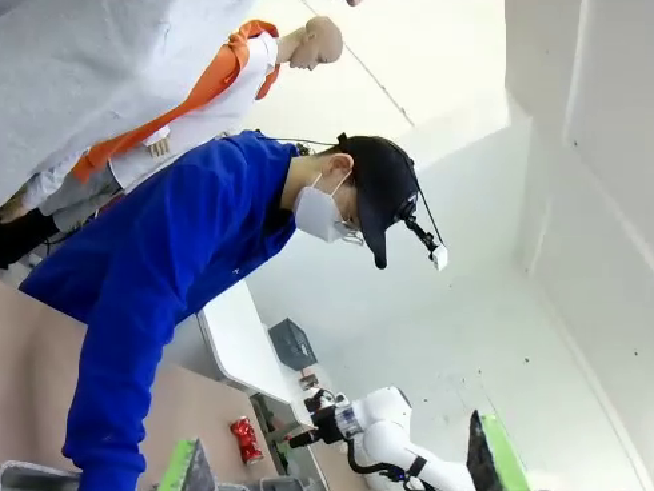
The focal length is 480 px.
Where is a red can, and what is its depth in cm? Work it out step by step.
Position in the image: (242, 428)
Edge pixels: (238, 420), (255, 462)
Size in the image = √((255 − 238)² + (462 − 420)²) = 45 px
Physical size ≈ 12.3 cm
Depth = focal length × physical size / size in the image = 480 × 12.3 / 45 = 131.2 cm
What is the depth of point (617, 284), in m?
2.36
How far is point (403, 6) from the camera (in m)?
3.75
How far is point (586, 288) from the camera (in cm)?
280.0
